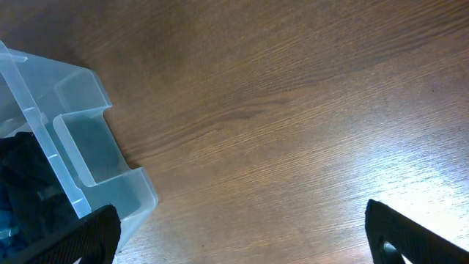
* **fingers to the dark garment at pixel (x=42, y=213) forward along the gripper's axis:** 169 mm
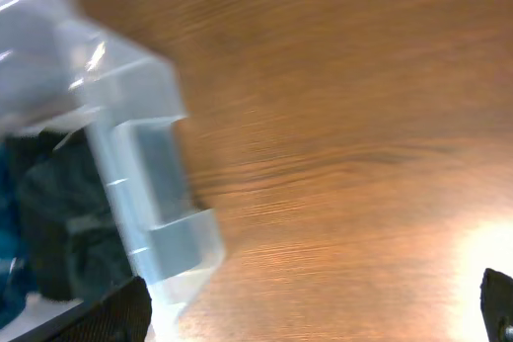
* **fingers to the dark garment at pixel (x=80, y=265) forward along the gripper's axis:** 193 mm
